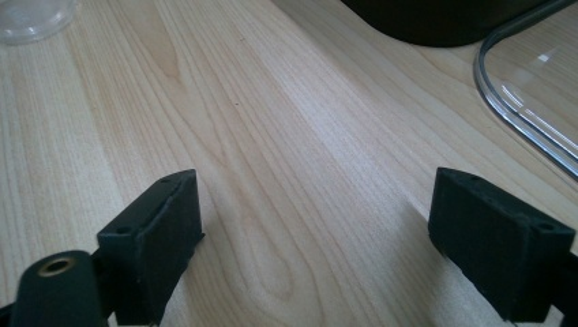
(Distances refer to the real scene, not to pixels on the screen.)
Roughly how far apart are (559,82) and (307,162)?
0.399 ft

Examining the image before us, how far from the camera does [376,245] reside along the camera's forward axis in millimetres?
98

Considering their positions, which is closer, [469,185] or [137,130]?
[469,185]

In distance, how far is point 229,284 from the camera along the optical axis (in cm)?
9.3

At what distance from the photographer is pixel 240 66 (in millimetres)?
140

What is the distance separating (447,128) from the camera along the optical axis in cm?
12.1

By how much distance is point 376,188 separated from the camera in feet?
0.356

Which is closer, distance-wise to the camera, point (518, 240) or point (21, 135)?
point (518, 240)

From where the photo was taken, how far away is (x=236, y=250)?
0.098 m

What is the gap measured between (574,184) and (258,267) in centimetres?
11.9

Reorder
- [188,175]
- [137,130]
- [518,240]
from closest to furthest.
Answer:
[518,240] → [188,175] → [137,130]

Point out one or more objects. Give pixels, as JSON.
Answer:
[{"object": "clear lid", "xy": [524, 102]}]

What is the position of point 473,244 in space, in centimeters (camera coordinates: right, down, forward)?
(4.4, 1.9, 7.0)

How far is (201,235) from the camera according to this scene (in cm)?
9.9

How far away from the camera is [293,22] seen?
0.155 meters

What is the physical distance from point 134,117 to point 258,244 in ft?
0.252

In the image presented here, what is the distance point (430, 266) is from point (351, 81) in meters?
0.083

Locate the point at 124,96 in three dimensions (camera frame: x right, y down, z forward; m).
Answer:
(-0.073, -0.030, 0.131)
